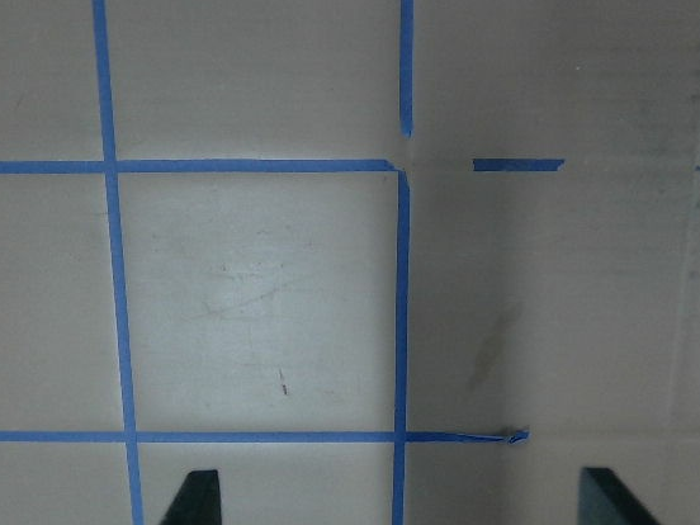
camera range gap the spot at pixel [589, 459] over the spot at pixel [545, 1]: 74 millimeters
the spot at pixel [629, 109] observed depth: 463 millimeters
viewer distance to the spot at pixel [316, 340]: 505 millimeters
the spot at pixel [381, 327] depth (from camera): 501 millimeters
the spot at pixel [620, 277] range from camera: 490 millimeters
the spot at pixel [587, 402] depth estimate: 512 millimeters
